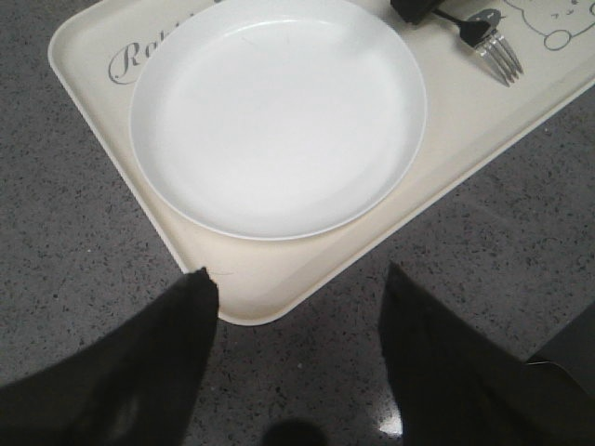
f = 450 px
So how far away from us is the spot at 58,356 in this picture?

25.1 centimeters

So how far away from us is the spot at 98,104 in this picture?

31.5 centimeters

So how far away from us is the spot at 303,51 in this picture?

32.3 centimeters

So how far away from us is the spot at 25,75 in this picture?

33.3 centimeters

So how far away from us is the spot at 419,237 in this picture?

26.6 centimeters

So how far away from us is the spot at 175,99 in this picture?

31.0 centimeters

